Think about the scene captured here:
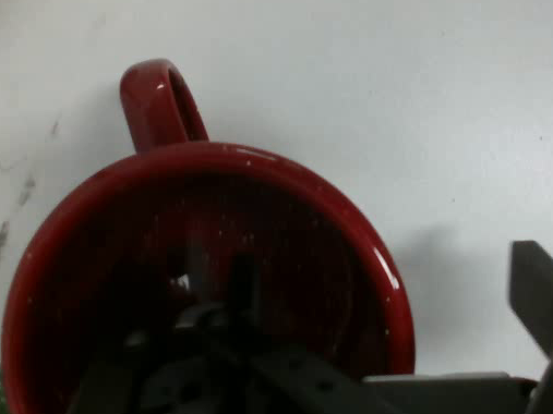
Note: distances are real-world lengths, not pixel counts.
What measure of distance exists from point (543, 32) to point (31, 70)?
7.34 inches

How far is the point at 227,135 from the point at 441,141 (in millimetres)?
78

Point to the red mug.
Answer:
[281, 228]

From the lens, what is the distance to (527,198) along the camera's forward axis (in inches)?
9.48

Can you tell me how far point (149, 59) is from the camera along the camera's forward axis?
24.1 cm

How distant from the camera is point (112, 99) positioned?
24.3cm

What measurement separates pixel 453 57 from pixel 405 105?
24mm

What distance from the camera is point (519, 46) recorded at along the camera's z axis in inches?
9.33

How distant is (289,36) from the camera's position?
9.44 inches

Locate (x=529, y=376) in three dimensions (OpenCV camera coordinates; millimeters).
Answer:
(93, 62, 246)

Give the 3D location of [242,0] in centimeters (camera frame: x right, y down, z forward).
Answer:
(-1.2, -7.6, 24.0)

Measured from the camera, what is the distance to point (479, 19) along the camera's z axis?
0.777ft

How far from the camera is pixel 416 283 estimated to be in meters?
0.24

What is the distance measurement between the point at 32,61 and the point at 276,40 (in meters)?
0.09

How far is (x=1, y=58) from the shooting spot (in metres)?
0.24
